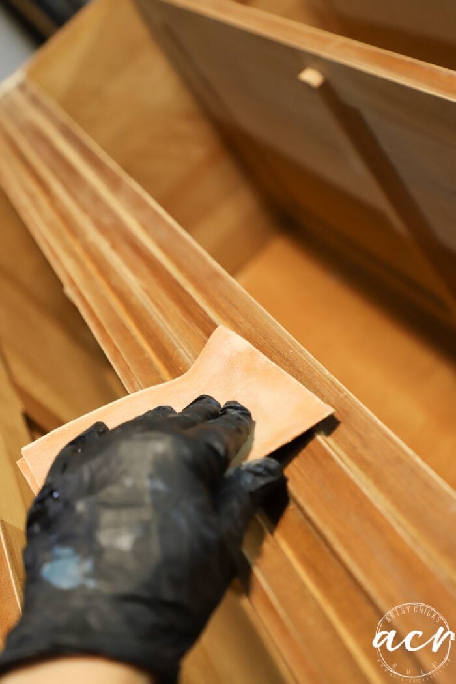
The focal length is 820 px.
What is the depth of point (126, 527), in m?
0.28
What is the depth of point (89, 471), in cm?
30.4
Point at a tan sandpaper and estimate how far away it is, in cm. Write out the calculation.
Position in the image: (215, 380)
Opposite edges: (23, 449), (299, 383)
Size in pixels = sqrt((299 - 23)^2 + (449 - 383)^2) = 284 px
Actual size ≈ 12.5 cm
Distance from the camera = focal length * actual size / size in pixels = 820 * 12.5 / 284 = 36.1 cm
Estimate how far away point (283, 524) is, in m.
0.32
